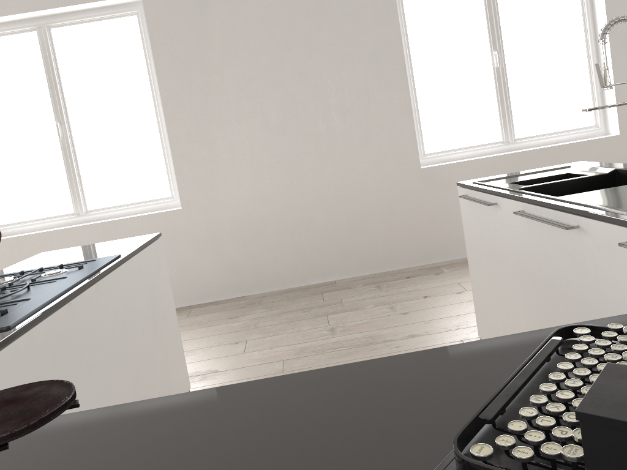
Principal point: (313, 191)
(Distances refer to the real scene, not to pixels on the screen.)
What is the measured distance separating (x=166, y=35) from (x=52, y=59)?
102 cm

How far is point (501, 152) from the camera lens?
15.8ft

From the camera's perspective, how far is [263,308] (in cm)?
416

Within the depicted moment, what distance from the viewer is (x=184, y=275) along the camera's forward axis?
4.59m

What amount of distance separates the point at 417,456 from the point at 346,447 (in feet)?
0.25

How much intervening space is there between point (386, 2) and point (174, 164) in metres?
2.22

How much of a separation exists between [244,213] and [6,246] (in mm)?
1995

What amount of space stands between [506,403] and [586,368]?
151mm

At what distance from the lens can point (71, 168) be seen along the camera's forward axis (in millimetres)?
4634

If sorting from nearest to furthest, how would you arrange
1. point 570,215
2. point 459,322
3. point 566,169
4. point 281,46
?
point 570,215
point 566,169
point 459,322
point 281,46

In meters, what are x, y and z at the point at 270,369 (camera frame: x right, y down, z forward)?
(-0.23, 0.98, 2.98)

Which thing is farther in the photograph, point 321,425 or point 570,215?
point 570,215

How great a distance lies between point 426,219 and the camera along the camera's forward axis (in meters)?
4.64

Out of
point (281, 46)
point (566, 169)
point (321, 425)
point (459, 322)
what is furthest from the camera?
point (281, 46)

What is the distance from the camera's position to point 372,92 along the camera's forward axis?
4530 mm

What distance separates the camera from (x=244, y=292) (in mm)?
4628

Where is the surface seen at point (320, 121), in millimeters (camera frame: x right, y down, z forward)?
(59, -588, 4532)

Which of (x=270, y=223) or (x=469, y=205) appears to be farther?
(x=270, y=223)

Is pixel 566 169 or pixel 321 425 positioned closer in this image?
pixel 321 425

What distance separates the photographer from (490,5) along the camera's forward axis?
4.68 m

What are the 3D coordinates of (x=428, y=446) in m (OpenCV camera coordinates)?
(0.11, 0.25, 0.53)

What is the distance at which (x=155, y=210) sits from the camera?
472 cm

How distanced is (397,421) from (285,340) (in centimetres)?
290
